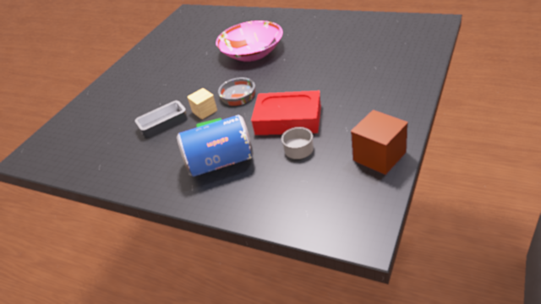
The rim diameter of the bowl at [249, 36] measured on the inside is 14 centimetres.
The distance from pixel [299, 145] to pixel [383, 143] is 16 centimetres.
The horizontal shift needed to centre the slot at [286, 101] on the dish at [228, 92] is 13 centimetres.
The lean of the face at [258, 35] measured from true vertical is 47°.
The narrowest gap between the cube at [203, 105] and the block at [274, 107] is 9 centimetres.
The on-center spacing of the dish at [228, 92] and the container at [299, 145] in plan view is 22 centimetres.
